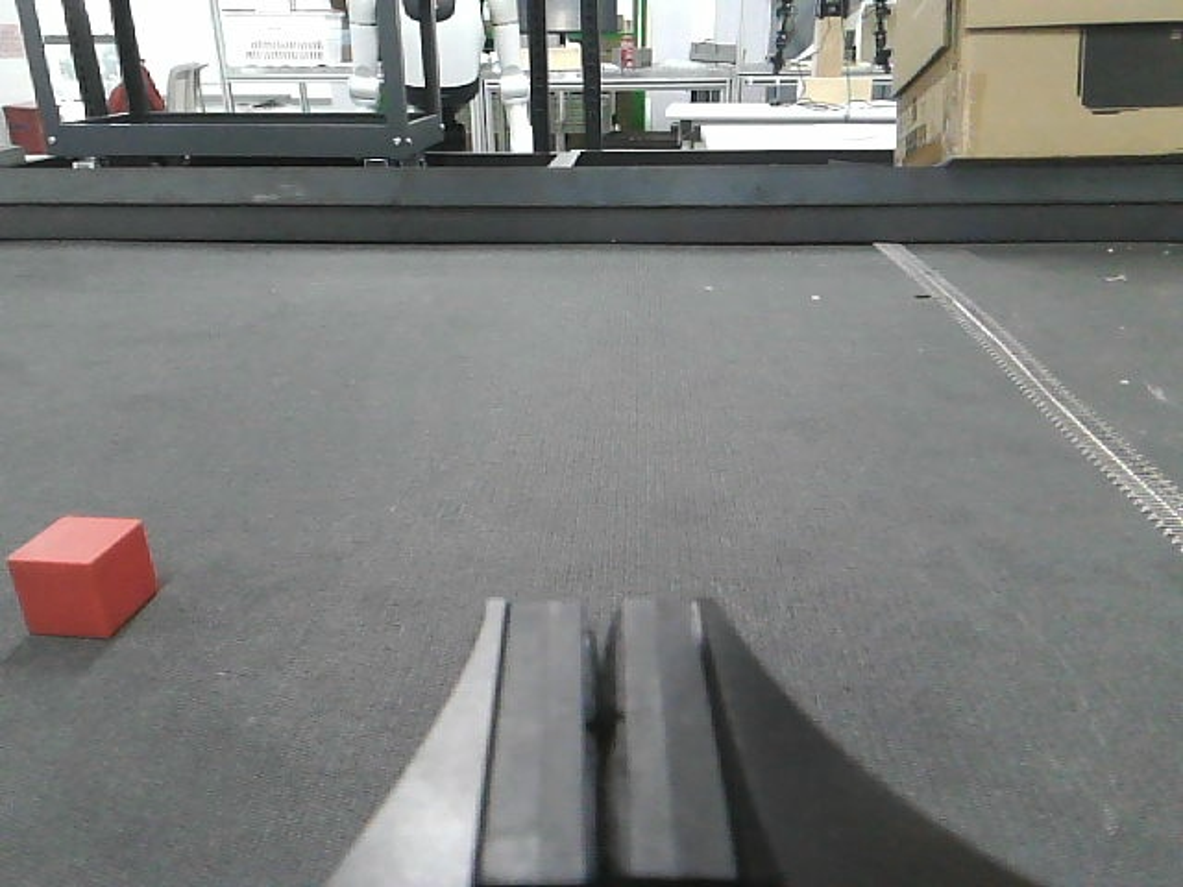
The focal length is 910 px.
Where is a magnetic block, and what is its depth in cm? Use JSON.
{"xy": [84, 573], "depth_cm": 34.9}
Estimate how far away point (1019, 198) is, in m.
0.950
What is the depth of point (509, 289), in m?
0.834
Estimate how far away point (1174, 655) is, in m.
0.340
